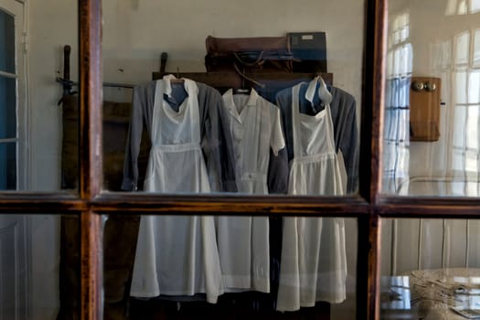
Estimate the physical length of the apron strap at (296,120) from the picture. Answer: It comes to about 38.1 cm.
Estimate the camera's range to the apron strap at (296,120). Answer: Looks like 343.1 cm.
